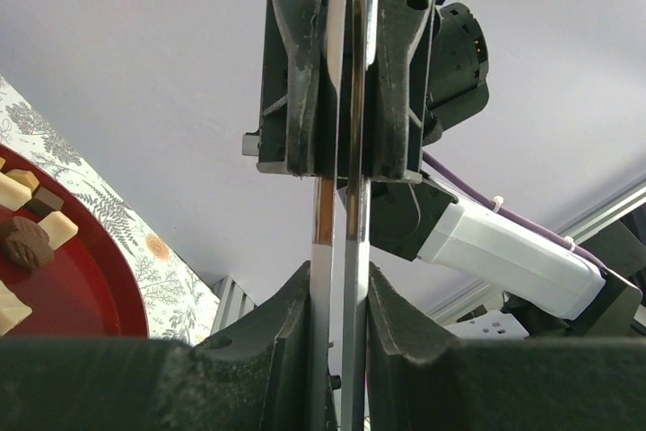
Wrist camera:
whats the distance gripper tips -> the round red plate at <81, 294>
Give it in centimeters. Answer in JSON.
Answer:
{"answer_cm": 33.0}
In which lateral direction, left or right, does the dark ridged square chocolate at <46, 202> sit relative to the gripper? Answer in JSON.
Answer:
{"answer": "left"}
how much further forward from the gripper tips to the dark ridged square chocolate at <46, 202>
Give it in centimeters. Answer in JSON.
Answer:
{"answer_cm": 16.3}
